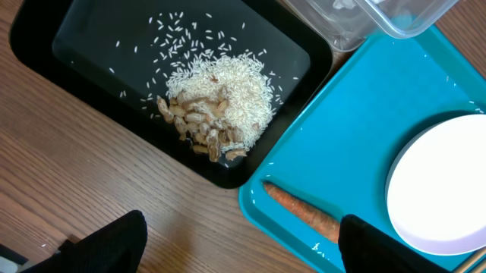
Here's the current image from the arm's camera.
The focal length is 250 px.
To end up at the carrot, should the teal tray near (407, 84) be nudged left or right?

Left.

which way to slide the white bowl near (436, 183) so it lines up with the gripper, left or right in the photo?

Left.

What direction should the gripper shift laterally to get farther from the black tray near (86, 80)?

Right.

Which way, up or down in the image, would the white bowl near (436, 183) have to slide to end up at the black tray near (86, 80)?

Up.

Which direction in the image, down or up, should the carrot be moved toward the teal tray near (407, 84)?

Up.

